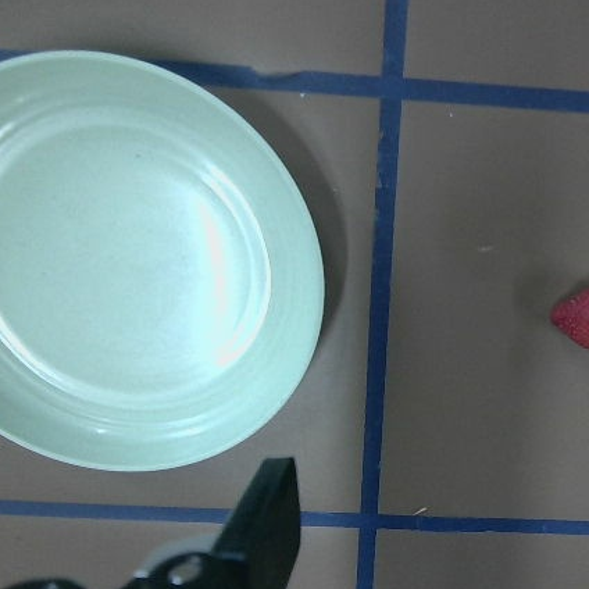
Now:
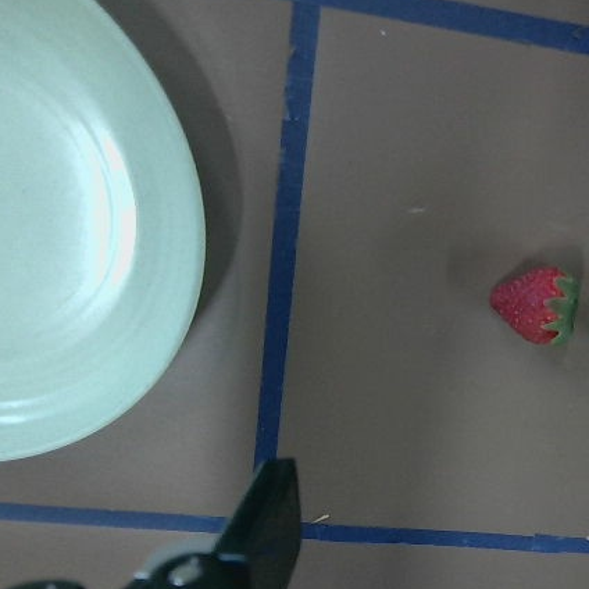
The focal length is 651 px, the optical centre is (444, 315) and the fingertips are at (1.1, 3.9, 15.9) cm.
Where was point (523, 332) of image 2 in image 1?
[580, 341]
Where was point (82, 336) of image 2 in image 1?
[228, 367]
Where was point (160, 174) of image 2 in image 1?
[285, 235]
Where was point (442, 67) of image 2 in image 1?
[499, 136]
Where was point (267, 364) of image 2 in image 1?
[371, 382]
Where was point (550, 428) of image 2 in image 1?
out of view
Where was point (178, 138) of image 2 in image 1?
[300, 207]
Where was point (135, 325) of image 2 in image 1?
[268, 356]
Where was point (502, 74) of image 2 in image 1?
[548, 137]
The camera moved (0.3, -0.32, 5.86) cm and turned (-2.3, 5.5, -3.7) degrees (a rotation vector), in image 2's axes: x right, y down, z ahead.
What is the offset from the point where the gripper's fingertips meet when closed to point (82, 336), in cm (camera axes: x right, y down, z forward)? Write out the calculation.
Match in image 1: (228, 367)
Lens distortion: small
Corrected for the turn = (228, 367) rotated by (2.3, -5.5, 3.7) degrees = (154, 326)
Disparity in x = 154 - 82 = 72 px
Pixels from centre = 154 - 444 = -290 px
Depth = (focal length * move right - pixels from centre * move ahead) / disparity = (651 * 0.3 - (-290) * 5.86) / 72 = (195.3 - (-1699.4)) / 72 = 1894.7 / 72 = 26.3 cm
Right of the camera = (x - centre x) * depth / focal length = (82 - 444) * 26.3 / 651 = -14.6 cm
Down from the camera = (y - centre y) * depth / focal length = (336 - 315) * 26.3 / 651 = 0.8 cm
Offset = (right, down, depth) - fingertips = (-14.6, 0.8, 26.3) - (1.1, 3.9, 15.9) = (-15.7, -3.1, 10.4) cm
Between the fingers? no
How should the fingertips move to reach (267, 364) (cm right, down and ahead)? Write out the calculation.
Match in image 1: (371, 382)
Lens distortion: small
Corrected for the turn = (371, 382) rotated by (2.3, -5.5, 3.7) degrees = (304, 350)
Disparity in x = 304 - 267 = 37 px
Pixels from centre = 304 - 444 = -140 px
Depth = (focal length * move right - pixels from centre * move ahead) / disparity = (651 * 0.3 - (-140) * 5.86) / 37 = (195.3 - (-820.4)) / 37 = 1015.7 / 37 = 27.5 cm
Right of the camera = (x - centre x) * depth / focal length = (267 - 444) * 27.5 / 651 = -7.5 cm
Down from the camera = (y - centre y) * depth / focal length = (364 - 315) * 27.5 / 651 = 2.1 cm
Offset = (right, down, depth) - fingertips = (-7.5, 2.1, 27.5) - (1.1, 3.9, 15.9) = (-8.6, -1.8, 11.6) cm
Between the fingers? no
